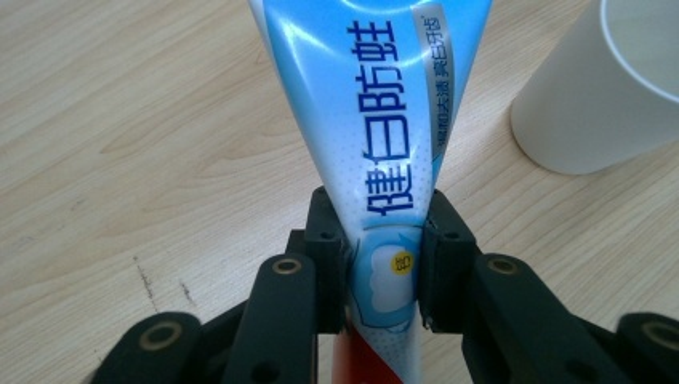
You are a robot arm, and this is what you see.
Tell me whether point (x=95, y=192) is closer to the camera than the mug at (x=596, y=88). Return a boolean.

False

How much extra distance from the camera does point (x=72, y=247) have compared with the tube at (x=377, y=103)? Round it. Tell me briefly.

15 centimeters farther.

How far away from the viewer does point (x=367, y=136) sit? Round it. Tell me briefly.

8 centimeters or so.

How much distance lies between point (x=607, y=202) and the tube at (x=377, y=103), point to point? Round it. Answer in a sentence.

I get 21 centimeters.

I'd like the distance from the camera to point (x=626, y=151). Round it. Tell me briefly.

17 centimeters or so.

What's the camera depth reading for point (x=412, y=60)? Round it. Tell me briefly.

7 centimeters from the camera.

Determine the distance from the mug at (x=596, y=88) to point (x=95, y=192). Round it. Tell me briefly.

Best guess: 29 centimeters.

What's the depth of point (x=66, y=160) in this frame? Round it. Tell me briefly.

Roughly 24 centimeters.

